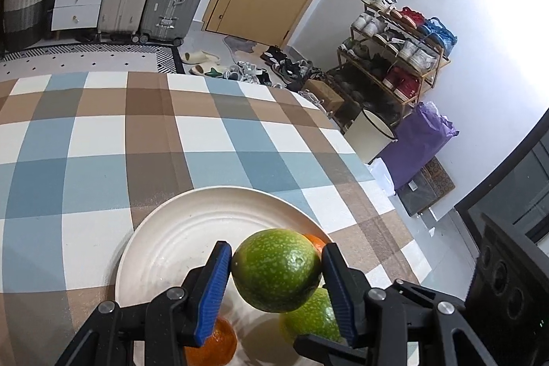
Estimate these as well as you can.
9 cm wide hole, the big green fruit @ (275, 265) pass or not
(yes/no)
yes
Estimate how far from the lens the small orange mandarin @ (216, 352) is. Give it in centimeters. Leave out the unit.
11.1
